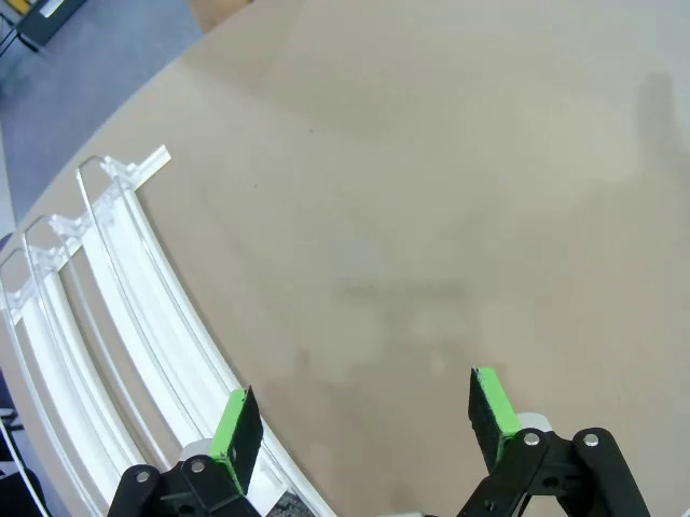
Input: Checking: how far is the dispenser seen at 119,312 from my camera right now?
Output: Approx. 269 mm
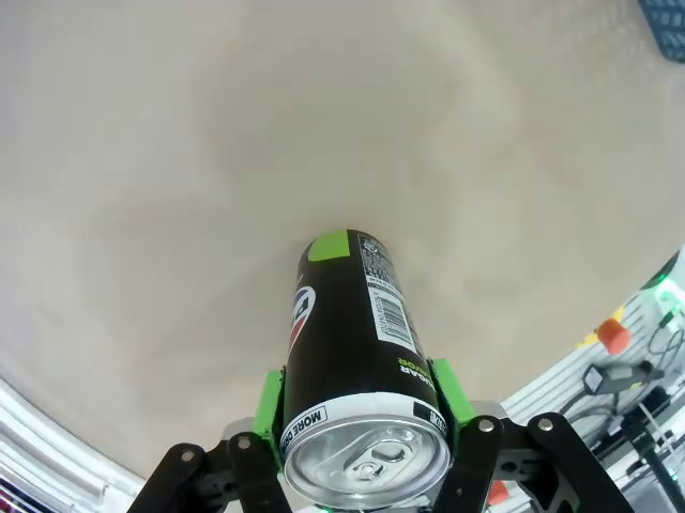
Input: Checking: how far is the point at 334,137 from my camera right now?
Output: Approx. 206 mm
